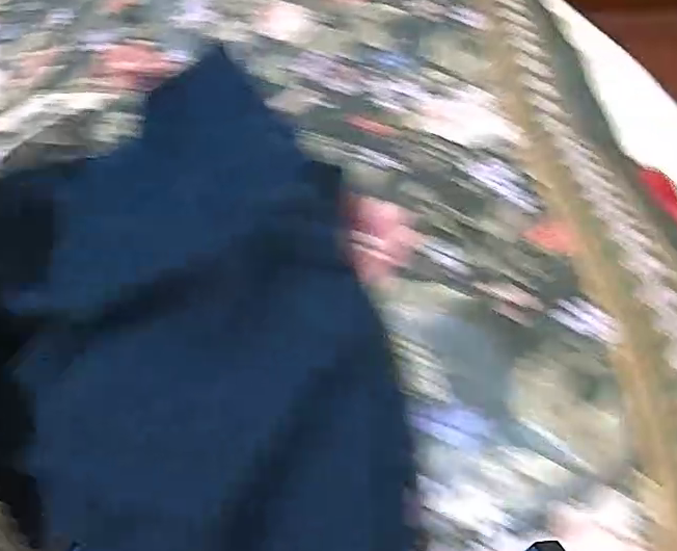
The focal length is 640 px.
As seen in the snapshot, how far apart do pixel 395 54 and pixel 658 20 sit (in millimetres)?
1305

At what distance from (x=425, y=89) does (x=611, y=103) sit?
11.6 cm

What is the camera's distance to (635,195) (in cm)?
27.5

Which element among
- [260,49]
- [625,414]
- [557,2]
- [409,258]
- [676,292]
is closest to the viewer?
[625,414]

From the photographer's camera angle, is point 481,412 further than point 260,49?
No

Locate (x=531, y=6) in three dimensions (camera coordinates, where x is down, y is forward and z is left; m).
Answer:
(-0.200, 0.427, -0.140)

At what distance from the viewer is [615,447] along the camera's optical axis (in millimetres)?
181

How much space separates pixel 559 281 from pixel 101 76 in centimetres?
30.4

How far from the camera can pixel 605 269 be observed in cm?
24.2

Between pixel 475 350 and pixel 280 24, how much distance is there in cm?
28.8

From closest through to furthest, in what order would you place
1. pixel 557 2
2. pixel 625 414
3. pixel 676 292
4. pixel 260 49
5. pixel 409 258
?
pixel 625 414 → pixel 676 292 → pixel 409 258 → pixel 260 49 → pixel 557 2

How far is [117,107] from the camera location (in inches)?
12.52

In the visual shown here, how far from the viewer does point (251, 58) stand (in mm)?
399

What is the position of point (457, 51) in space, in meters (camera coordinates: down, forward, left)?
(-0.150, 0.401, -0.079)

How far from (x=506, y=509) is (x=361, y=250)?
0.394ft

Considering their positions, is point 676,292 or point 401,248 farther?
point 401,248

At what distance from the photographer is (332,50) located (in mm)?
406

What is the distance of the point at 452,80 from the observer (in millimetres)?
387

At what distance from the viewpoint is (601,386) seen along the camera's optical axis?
20.0 centimetres

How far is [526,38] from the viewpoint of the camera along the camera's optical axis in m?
0.40

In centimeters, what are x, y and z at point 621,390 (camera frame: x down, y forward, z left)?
(3.5, 19.6, -9.4)

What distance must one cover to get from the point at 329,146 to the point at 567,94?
16.5 centimetres

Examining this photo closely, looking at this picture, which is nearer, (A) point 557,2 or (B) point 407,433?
(B) point 407,433
